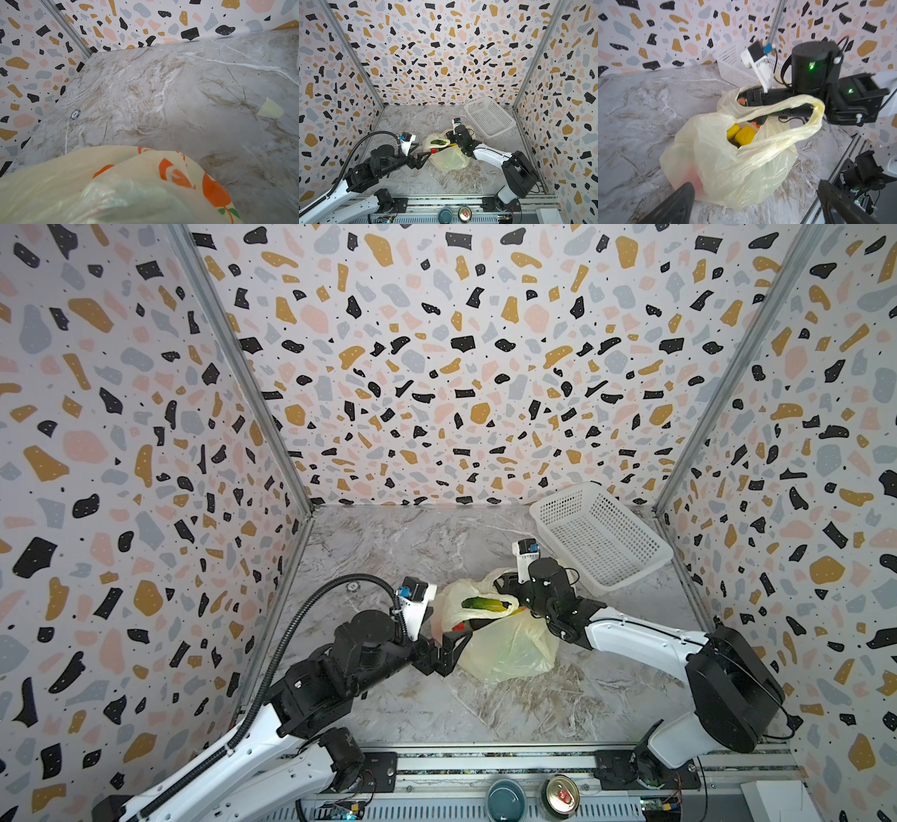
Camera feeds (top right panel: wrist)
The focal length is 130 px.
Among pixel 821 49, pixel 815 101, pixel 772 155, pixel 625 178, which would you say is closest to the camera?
pixel 772 155

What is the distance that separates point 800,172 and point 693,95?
478mm

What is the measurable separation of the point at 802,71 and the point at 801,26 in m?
0.672

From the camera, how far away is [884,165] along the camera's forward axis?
0.971 feet

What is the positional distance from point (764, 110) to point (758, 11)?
2.230ft

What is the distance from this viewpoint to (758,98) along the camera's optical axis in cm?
23.3

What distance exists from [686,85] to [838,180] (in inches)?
26.30

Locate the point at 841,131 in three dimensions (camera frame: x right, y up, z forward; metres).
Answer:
(0.472, -0.094, 0.592)

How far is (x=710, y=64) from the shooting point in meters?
0.680

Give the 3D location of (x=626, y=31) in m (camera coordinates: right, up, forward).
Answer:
(-0.397, 0.249, 0.464)

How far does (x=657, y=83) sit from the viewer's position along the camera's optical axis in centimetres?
51.2

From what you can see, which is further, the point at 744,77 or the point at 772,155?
the point at 744,77

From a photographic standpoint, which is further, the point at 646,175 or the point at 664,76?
the point at 664,76

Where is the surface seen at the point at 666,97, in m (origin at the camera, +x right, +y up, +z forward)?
(-0.289, 0.048, 0.481)

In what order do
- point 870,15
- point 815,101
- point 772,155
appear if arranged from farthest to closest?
point 870,15 > point 815,101 > point 772,155

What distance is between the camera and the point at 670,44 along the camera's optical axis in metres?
0.556

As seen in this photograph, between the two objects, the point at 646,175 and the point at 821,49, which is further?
the point at 646,175

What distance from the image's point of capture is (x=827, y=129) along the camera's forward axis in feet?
1.898

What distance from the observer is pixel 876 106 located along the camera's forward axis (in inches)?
7.36

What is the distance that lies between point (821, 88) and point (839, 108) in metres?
0.042

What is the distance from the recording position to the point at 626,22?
0.453 metres

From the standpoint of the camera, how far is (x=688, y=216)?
0.281 ft

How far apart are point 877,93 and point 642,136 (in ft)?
1.777
